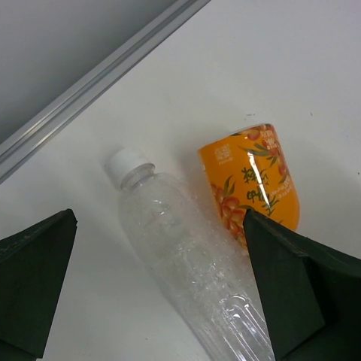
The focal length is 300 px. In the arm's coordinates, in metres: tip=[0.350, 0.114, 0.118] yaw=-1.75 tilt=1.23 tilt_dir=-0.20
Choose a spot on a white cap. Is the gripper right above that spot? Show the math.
White cap: pixel (128, 165)
Spot straight below the gripper: (155, 238)
Error right in the image ≈ -0.023 m
Error up in the image ≈ 0.057 m
Image right, in the arm's axes = (cos(yaw), sin(yaw)) = (cos(-1.75), sin(-1.75)) = (-0.178, -0.984)
Image up, in the arm's axes = (-sin(yaw), cos(yaw)) = (0.984, -0.178)
Move = error right × image right + error up × image up = -0.023 × (-0.178, -0.984) + 0.057 × (0.984, -0.178) = (0.060, 0.012) m
Goal = tip + move = (0.350, 0.114) + (0.060, 0.012) = (0.410, 0.126) m
Distance to move = √(0.060² + 0.012²) = 0.061 m
Lined up (within 0.02 m)? 0.061 ≥ 0.02, so no
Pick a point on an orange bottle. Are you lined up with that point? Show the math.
Orange bottle: pixel (253, 184)
Spot straight below the gripper: (155, 238)
Error right in the image ≈ 0.067 m
Error up in the image ≈ 0.034 m
Image right, in the arm's axes = (cos(yaw), sin(yaw)) = (cos(-1.75), sin(-1.75)) = (-0.178, -0.984)
Image up, in the arm's axes = (-sin(yaw), cos(yaw)) = (0.984, -0.178)
Move = error right × image right + error up × image up = 0.067 × (-0.178, -0.984) + 0.034 × (0.984, -0.178) = (0.022, -0.072) m
Goal = tip + move = (0.350, 0.114) + (0.022, -0.072) = (0.372, 0.042) m
Distance to move = √(0.022² + (-0.072)²) = 0.075 m
Lined up (within 0.02 m)? 0.075 ≥ 0.02, so no
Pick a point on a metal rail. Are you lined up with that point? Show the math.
Metal rail: pixel (56, 120)
Spot straight below the gripper: (155, 238)
Error right in the image ≈ -0.103 m
Error up in the image ≈ 0.129 m
Image right, in the arm's axes = (cos(yaw), sin(yaw)) = (cos(-1.75), sin(-1.75)) = (-0.178, -0.984)
Image up, in the arm's axes = (-sin(yaw), cos(yaw)) = (0.984, -0.178)
Move = error right × image right + error up × image up = -0.103 × (-0.178, -0.984) + 0.129 × (0.984, -0.178) = (0.145, 0.078) m
Goal = tip + move = (0.350, 0.114) + (0.145, 0.078) = (0.495, 0.192) m
Distance to move = √(0.145² + 0.078²) = 0.165 m
Lined up (within 0.02 m)? 0.165 ≥ 0.02, so no
